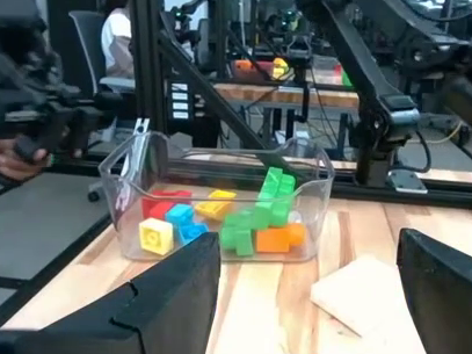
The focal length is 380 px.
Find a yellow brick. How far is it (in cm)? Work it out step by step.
Pixel: (155, 230)
Endpoints: (139, 236), (173, 236)
Size in the image = 173 - 139 = 34 px
Physical size: about 3.6 cm
Distance from the camera = focal length * physical size / size in the image = 380 * 3.6 / 34 = 40.2 cm
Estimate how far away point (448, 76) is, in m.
0.466
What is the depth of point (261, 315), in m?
0.355
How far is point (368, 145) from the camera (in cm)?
57.9
